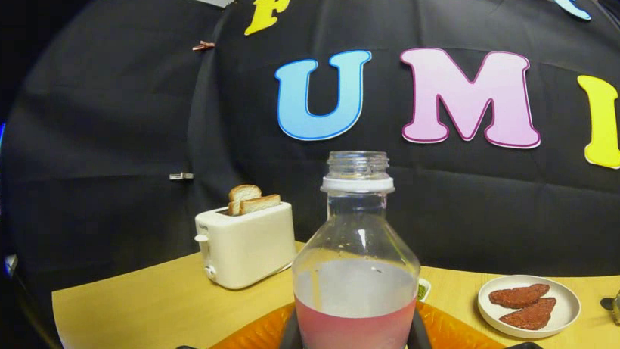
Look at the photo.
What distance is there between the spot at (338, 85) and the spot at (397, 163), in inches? My estimate is 12.2in.
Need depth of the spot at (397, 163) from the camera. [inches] Its depth is about 22.8in.
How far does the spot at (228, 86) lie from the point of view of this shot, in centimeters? About 94.0cm from the camera.
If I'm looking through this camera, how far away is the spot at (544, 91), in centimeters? Looks like 36.6cm.
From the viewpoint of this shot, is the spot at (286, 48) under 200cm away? Yes
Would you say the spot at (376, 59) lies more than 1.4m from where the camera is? No
